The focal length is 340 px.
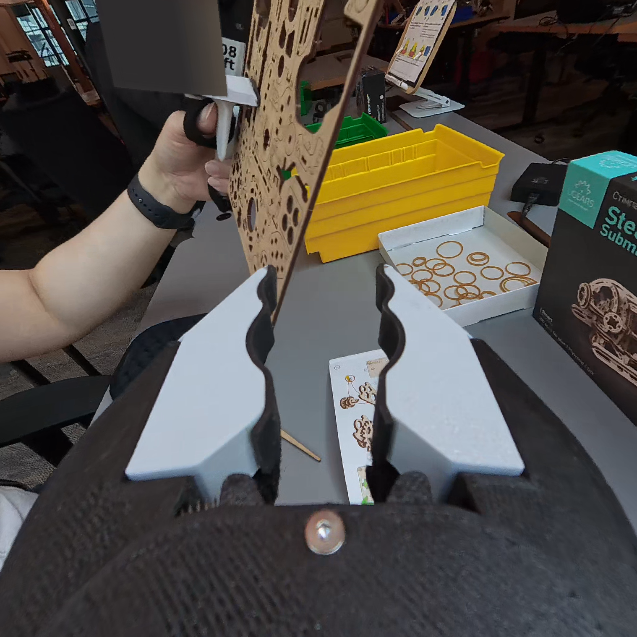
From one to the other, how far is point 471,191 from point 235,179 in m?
0.351

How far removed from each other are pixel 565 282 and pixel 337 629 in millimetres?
338

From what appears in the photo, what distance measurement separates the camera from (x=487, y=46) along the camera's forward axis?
3.361 meters

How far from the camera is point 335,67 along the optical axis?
180.3 centimetres

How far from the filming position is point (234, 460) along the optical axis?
2.76 inches

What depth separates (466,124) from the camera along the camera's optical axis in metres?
0.900

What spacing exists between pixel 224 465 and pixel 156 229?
36.4cm

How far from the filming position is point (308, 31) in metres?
0.139

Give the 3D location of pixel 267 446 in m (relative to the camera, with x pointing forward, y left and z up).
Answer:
(0.077, 0.011, -0.028)

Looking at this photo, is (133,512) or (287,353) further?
(287,353)

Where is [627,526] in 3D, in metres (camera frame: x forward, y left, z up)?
(0.055, -0.050, -0.033)

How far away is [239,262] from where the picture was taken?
571mm

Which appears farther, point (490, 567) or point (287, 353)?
point (287, 353)

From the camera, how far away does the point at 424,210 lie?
0.478 metres

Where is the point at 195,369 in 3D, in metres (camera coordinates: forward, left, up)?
(0.086, 0.030, -0.012)

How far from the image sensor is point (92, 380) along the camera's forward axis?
58.3 cm

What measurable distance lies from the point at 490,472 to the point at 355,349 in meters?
0.321

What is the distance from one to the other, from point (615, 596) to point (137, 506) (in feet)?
0.239

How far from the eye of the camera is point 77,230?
2642mm

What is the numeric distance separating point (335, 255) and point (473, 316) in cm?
22.4
